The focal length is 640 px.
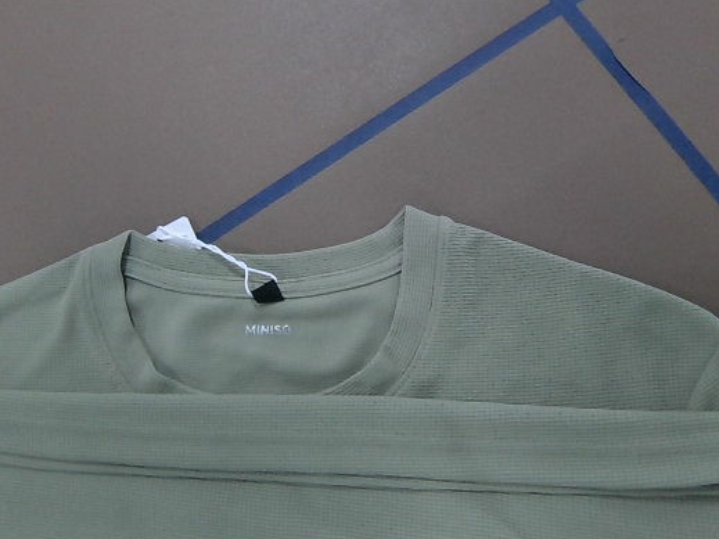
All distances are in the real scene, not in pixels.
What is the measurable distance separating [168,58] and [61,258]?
0.14m

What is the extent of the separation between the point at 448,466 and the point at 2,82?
14.28 inches

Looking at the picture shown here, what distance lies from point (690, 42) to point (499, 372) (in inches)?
8.32

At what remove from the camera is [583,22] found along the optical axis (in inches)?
14.16

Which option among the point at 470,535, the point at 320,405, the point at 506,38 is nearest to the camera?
the point at 470,535

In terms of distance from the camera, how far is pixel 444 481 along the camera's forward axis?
325 mm

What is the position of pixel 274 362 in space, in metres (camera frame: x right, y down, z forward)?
(-0.046, 0.050, 0.350)

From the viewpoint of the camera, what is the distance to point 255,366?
1.151ft

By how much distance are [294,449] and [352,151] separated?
0.17m

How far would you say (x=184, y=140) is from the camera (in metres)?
0.38

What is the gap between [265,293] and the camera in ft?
1.17

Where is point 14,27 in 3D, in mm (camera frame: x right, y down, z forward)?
(-228, -160, 419)

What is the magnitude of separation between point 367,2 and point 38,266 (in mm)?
252

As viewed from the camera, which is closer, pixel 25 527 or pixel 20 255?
pixel 25 527

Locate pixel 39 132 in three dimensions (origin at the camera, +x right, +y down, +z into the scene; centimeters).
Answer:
(-20.0, -8.6, 39.9)

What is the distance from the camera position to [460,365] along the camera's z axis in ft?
1.10

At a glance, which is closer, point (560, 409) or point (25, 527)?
point (560, 409)

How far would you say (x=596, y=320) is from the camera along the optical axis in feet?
1.08

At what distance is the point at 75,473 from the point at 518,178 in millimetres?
291

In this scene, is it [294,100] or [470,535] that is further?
[294,100]

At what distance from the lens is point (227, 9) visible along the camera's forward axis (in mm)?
396

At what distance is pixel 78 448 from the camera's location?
0.36m

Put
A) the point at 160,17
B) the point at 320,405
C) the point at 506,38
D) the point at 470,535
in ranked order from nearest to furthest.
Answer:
1. the point at 470,535
2. the point at 320,405
3. the point at 506,38
4. the point at 160,17
